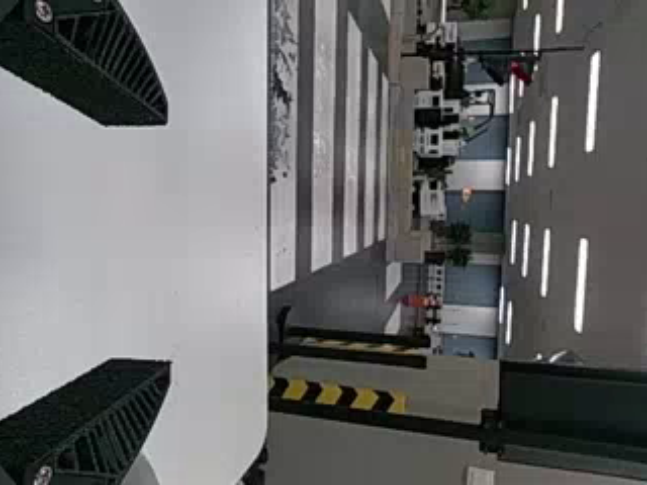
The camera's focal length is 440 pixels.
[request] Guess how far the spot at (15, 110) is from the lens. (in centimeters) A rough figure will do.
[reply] roughly 26 cm
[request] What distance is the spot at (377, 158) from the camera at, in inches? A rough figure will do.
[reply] roughly 215 in
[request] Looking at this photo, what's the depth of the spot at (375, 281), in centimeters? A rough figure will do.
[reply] roughly 575 cm
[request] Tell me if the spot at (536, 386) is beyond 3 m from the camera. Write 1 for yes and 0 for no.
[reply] 0
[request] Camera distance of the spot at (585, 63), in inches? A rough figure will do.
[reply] roughly 233 in
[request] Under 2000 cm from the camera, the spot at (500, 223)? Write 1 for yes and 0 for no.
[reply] 1
